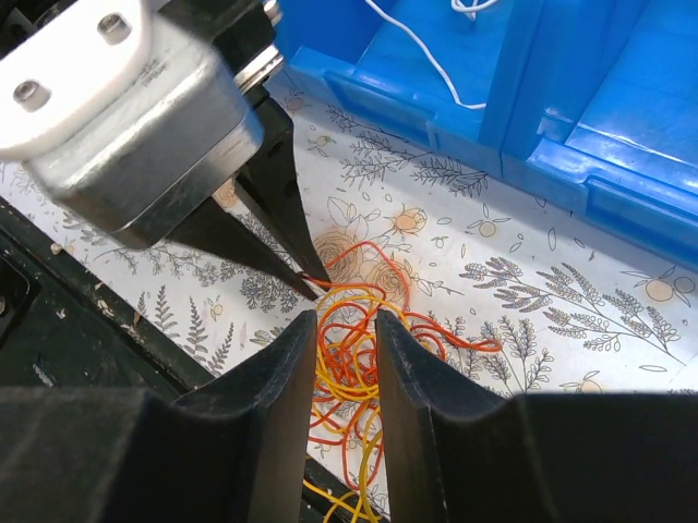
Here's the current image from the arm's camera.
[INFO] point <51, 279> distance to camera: 38cm
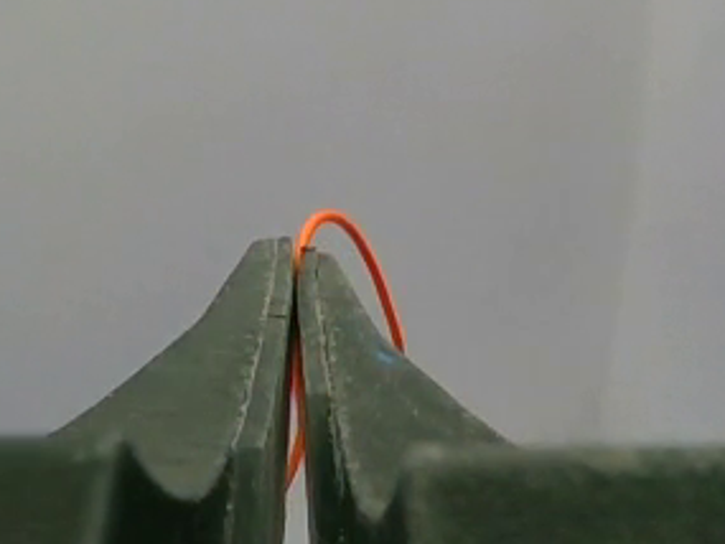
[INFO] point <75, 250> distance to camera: 70cm
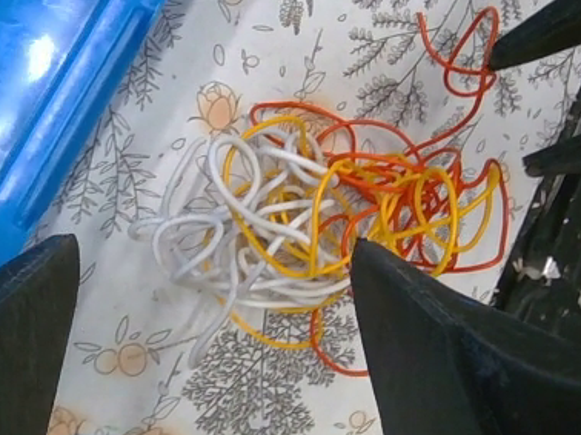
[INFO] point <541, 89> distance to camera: 29cm
